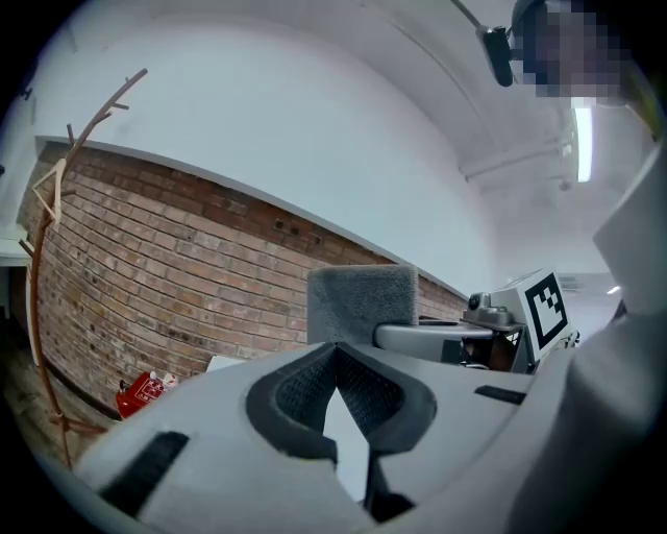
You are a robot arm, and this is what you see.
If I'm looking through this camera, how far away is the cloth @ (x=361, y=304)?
Somewhere near 14.5 centimetres.
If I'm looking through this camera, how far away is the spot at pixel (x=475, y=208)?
Somewhere near 148.6 centimetres.
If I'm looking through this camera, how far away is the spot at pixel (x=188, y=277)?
Somewhere near 50.2 centimetres.
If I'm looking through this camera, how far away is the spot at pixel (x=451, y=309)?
Somewhere near 135.4 centimetres.
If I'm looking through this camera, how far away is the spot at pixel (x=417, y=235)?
Somewhere near 88.1 centimetres.
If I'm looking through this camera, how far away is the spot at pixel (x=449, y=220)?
Somewhere near 110.1 centimetres.
